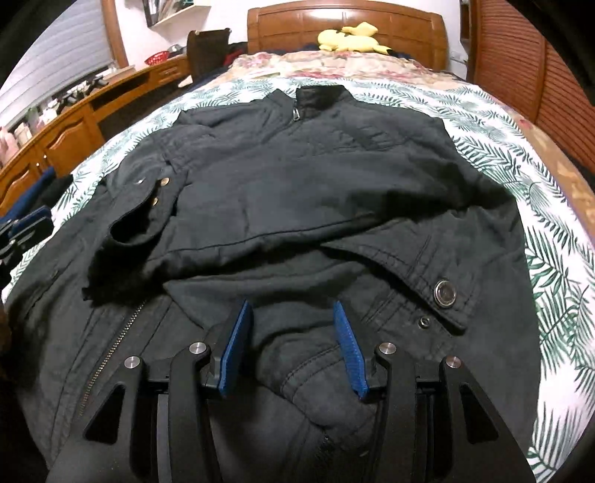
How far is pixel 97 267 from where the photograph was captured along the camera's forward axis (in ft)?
0.350

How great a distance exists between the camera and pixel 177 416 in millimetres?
43

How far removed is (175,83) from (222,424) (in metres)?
1.918

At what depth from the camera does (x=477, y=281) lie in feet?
0.359

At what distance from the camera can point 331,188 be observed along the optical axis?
0.142m

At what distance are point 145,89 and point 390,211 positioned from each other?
1.657 m

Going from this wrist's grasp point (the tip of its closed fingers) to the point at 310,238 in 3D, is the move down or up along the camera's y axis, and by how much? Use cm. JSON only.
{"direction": "up", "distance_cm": 4.2}

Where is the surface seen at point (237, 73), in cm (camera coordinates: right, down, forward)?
(-29.1, -93.7, 94.8)

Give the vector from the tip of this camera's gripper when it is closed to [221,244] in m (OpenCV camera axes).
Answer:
(-0.043, -0.038, 0.005)

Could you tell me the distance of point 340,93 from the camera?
1.131 feet

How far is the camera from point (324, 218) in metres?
0.138

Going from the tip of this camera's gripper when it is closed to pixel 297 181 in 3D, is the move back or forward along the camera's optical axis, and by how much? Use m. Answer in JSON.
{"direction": "forward", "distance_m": 0.021}

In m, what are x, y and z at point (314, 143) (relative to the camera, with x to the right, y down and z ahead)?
(0.025, -0.109, 0.223)

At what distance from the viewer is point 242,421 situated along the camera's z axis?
3.28 inches

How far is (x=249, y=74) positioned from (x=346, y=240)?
3.917ft

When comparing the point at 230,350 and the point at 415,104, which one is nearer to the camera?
the point at 230,350

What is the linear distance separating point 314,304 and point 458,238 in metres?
0.116

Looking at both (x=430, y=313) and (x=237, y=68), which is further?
(x=237, y=68)

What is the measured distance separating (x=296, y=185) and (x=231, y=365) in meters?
0.116

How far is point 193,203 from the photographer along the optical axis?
164 mm

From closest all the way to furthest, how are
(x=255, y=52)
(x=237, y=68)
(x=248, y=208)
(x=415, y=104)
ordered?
(x=248, y=208) < (x=415, y=104) < (x=237, y=68) < (x=255, y=52)

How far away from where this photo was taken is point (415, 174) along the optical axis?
0.143 metres

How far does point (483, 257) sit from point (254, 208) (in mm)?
166

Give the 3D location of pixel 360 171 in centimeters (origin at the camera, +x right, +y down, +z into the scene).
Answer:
(4.8, -5.2, 14.5)

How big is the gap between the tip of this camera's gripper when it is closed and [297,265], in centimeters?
2.6

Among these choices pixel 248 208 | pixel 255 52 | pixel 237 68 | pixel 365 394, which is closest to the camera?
pixel 365 394

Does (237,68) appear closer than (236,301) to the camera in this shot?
No
